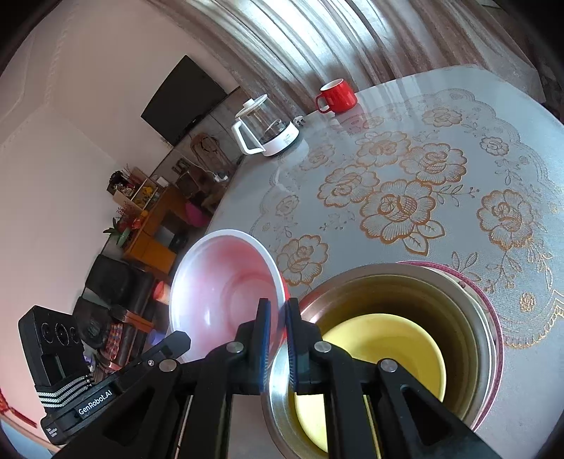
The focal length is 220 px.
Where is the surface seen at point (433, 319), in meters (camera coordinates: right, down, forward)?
(0.115, 0.054, 0.123)

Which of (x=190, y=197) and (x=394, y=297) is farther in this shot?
(x=190, y=197)

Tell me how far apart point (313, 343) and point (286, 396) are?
0.365 ft

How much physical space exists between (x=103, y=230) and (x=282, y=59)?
2860 millimetres

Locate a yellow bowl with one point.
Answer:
[388, 353]

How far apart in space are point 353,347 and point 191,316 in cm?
14.1

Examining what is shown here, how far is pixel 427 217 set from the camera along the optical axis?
220 millimetres

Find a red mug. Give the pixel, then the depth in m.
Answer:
[337, 95], 0.481 m

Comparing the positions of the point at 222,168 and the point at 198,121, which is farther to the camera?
the point at 222,168

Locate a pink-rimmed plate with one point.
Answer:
(495, 318)

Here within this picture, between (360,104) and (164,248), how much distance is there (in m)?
2.67

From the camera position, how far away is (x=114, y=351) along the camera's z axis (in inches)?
65.11

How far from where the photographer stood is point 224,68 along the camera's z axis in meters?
1.34

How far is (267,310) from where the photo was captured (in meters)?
0.11

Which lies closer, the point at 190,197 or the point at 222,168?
the point at 222,168

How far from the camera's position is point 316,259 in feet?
0.98

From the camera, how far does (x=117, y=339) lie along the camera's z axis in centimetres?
172.9

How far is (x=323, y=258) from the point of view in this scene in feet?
0.96

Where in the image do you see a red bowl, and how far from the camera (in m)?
[226,282], 0.193 m

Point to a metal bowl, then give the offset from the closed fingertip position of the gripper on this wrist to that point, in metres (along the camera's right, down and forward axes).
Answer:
[458, 300], offset (0.123, 0.001, -0.023)

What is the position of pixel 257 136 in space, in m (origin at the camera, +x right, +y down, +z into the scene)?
(-0.057, -0.312, 0.560)

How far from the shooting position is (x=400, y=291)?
145 mm
